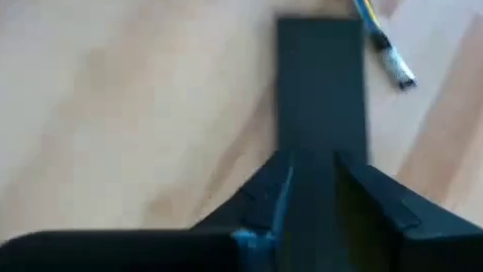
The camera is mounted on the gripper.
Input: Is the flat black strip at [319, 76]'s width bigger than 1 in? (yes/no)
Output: Yes.
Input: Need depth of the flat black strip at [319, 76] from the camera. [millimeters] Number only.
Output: 174
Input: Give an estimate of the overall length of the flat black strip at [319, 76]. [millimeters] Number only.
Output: 69
